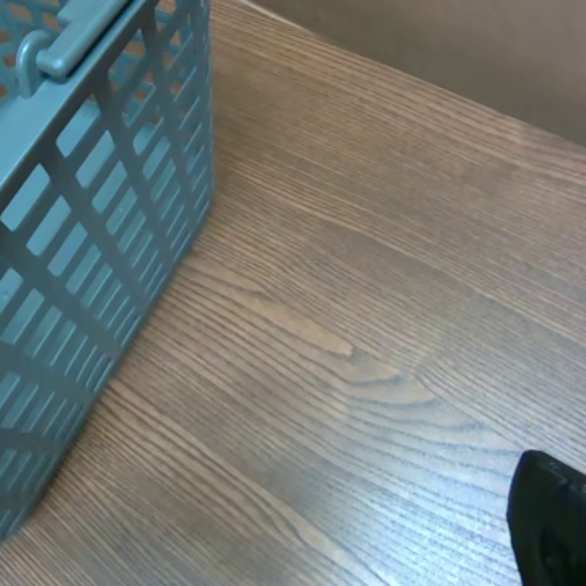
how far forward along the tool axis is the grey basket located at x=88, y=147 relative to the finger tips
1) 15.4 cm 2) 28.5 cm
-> 1
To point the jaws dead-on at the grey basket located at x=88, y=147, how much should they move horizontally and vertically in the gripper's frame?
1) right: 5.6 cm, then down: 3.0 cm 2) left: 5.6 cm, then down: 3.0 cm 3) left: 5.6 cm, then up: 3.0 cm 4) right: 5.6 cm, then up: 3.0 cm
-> 3
